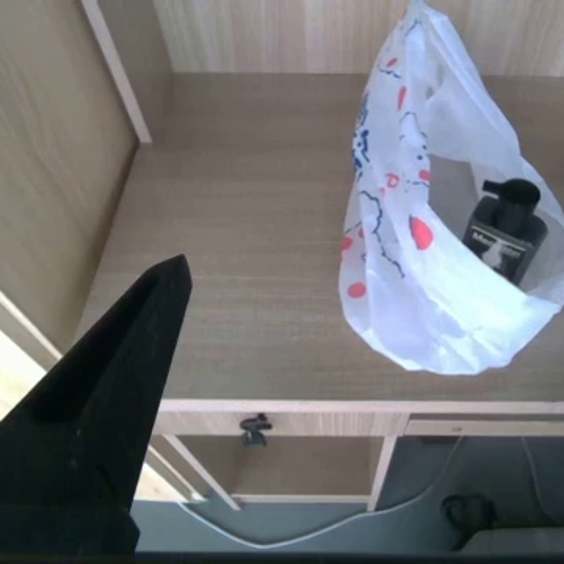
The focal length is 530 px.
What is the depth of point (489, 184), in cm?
42.8
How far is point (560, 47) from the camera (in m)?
0.693
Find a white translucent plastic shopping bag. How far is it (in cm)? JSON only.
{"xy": [439, 314], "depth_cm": 43.6}
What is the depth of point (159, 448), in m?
0.813
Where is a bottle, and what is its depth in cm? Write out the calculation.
Position in the image: (505, 232)
Opposite edges: (474, 209), (540, 242)
Size in the image = sqrt((540 - 474)**2 + (242 - 209)**2) = 74 px
Actual size ~ 6.1 cm
Distance = focal length * actual size / size in the image = 530 * 6.1 / 74 = 43.7 cm
